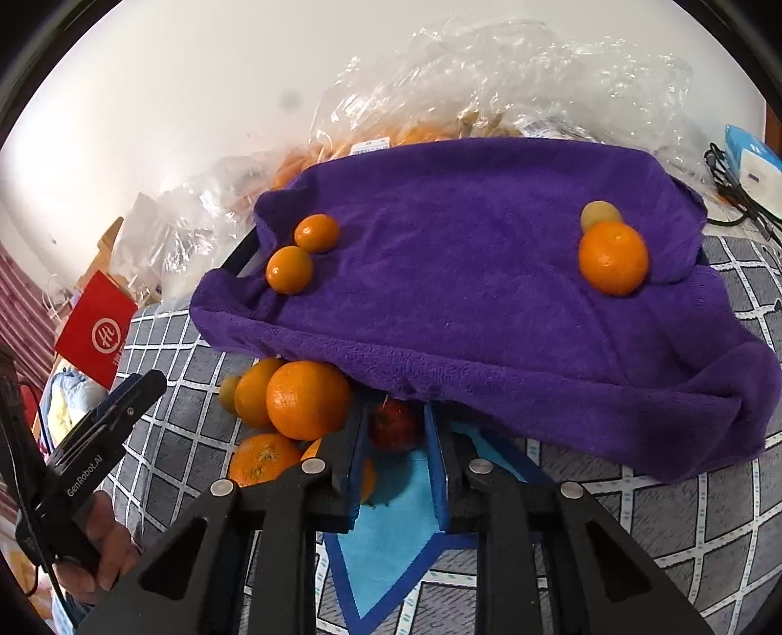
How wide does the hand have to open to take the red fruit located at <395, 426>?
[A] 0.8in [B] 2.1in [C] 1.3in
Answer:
[A] 0.8in
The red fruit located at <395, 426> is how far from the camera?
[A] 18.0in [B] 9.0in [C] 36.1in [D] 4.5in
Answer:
[D] 4.5in
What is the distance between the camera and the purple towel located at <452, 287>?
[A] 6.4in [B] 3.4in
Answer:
[A] 6.4in
